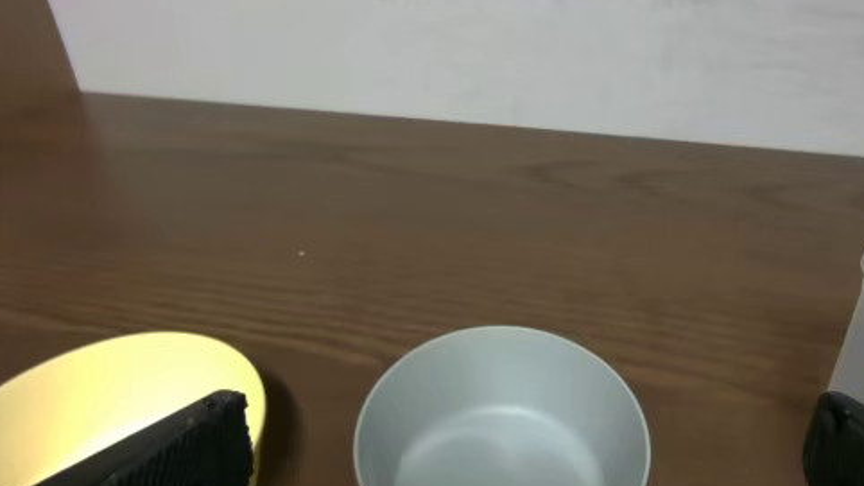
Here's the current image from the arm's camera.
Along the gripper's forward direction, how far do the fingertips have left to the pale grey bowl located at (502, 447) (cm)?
13.4
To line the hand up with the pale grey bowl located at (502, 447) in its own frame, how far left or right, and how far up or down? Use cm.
left: 0.8, then down: 15.2
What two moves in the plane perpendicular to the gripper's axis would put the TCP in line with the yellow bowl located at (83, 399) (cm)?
left: 20.0, then down: 11.8
